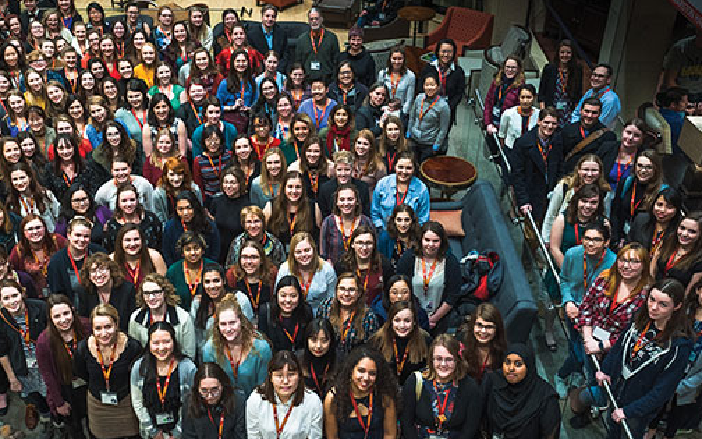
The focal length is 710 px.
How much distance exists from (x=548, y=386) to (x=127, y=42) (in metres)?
6.84

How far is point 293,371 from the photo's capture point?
4.02 meters

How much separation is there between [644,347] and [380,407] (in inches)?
63.9

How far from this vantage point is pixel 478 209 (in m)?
6.92

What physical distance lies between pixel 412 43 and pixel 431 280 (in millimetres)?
8290

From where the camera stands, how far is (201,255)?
4949mm

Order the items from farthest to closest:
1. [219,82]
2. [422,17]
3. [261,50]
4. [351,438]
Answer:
1. [422,17]
2. [261,50]
3. [219,82]
4. [351,438]

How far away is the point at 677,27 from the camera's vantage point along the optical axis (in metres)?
12.0

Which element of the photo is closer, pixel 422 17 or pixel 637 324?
pixel 637 324

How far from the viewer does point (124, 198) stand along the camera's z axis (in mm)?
5314

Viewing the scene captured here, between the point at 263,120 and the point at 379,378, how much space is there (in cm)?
327

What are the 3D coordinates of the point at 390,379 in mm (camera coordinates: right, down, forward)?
(223, 923, 4144)

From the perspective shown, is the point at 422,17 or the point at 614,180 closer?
the point at 614,180

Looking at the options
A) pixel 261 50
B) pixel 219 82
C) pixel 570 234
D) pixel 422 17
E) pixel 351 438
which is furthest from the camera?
pixel 422 17

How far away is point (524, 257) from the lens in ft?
20.1

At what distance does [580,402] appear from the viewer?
484 centimetres

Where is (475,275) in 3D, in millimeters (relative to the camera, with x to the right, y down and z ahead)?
(985, 448, 5852)

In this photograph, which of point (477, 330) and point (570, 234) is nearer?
point (477, 330)

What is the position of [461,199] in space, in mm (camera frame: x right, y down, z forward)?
(1175, -208, 7865)

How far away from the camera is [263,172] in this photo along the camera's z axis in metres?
5.94

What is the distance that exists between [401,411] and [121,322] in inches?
80.9

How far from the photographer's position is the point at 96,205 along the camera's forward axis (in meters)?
5.91

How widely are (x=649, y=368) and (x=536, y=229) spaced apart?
1729 mm
